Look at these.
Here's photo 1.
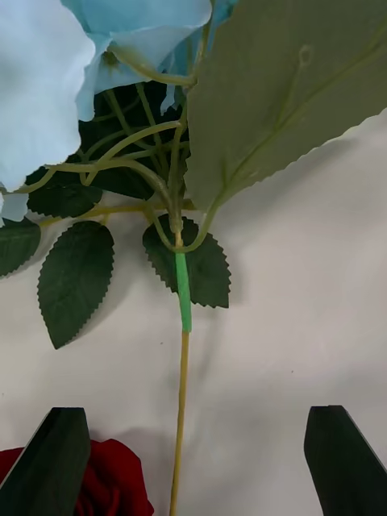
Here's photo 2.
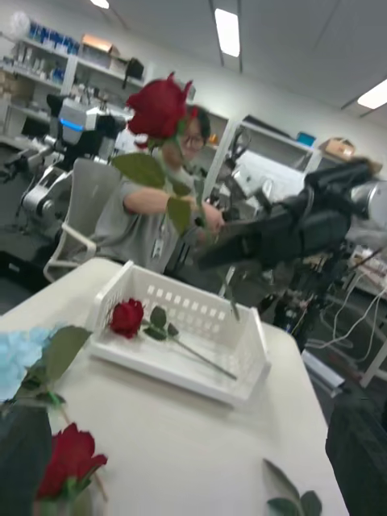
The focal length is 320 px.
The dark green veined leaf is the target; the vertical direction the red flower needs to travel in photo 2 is down.
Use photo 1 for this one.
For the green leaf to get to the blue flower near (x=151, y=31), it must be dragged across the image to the right.
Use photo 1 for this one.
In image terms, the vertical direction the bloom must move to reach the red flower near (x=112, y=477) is down.
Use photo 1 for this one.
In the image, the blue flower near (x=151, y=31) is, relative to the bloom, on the right.
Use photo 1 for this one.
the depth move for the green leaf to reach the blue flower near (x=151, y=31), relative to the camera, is closer
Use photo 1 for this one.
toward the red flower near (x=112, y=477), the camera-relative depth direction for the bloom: farther
